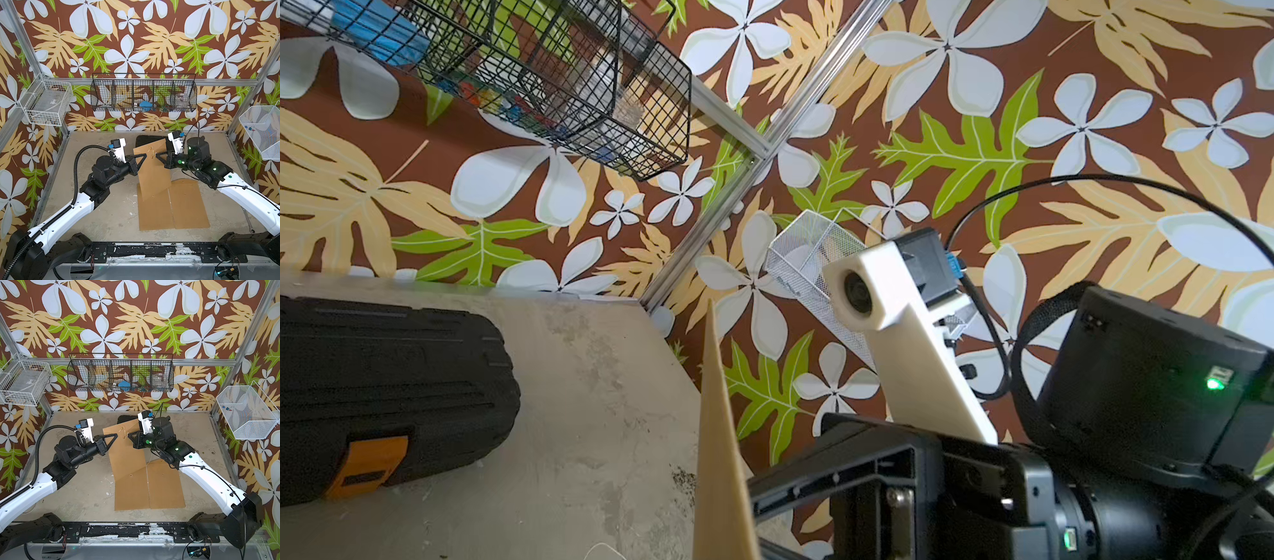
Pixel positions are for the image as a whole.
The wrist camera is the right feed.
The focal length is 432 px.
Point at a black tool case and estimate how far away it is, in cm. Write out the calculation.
Pixel: (282, 401)
Edges: (317, 299), (317, 499)
Span in the image = 499 − 299 = 200 px
Actual span ≈ 13.7 cm
Depth = focal length × actual span / span in the image = 432 × 13.7 / 200 = 29.6 cm
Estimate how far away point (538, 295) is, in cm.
66.8
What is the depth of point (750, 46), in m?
0.638
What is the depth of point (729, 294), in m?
0.821
